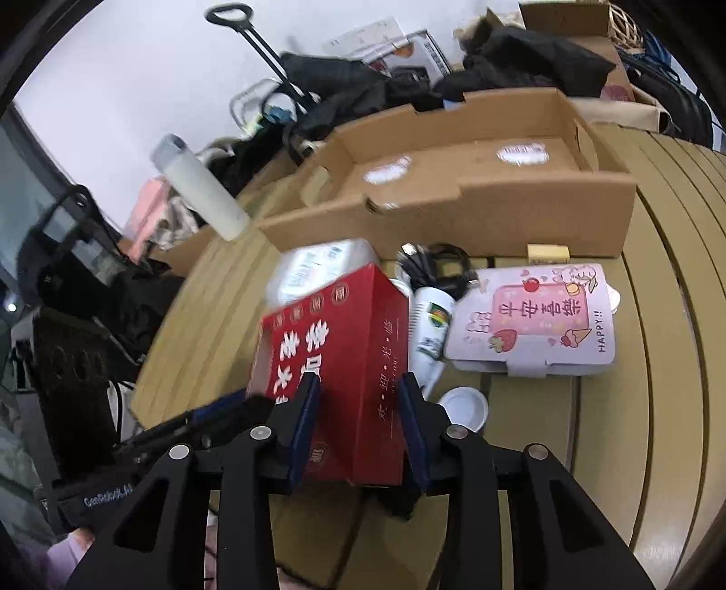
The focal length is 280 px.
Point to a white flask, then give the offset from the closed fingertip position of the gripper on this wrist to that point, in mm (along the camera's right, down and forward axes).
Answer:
[200, 186], offset (-254, -231, 237)

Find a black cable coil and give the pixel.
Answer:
(436, 268)

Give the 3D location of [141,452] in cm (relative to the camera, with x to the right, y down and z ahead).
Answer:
(-9.3, 6.2, 8.1)

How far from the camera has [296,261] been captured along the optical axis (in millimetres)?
230

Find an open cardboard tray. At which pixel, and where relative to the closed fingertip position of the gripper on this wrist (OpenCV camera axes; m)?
(454, 200), offset (0.059, -0.103, 0.029)

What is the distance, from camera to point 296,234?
0.235 meters

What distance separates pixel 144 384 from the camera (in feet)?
1.171

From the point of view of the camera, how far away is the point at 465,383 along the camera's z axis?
15.7cm

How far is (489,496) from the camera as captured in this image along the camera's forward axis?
0.049m

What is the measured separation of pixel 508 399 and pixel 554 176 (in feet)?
0.434

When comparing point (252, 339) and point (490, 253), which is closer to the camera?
point (490, 253)

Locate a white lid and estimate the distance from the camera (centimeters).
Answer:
(463, 409), 14.3 centimeters

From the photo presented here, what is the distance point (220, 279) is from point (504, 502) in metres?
0.433

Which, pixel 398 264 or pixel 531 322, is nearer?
pixel 531 322

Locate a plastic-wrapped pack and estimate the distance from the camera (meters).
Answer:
(318,268), 0.212 meters

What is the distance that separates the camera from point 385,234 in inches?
7.98

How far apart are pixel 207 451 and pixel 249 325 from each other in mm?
232

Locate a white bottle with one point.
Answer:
(431, 331)

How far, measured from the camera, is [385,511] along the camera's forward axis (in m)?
0.133

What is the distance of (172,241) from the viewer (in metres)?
0.682

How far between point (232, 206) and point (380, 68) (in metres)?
0.585

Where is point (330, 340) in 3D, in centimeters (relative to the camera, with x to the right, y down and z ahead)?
(-1.3, 1.6, 13.5)

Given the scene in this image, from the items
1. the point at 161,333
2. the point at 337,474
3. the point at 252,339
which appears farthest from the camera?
the point at 161,333
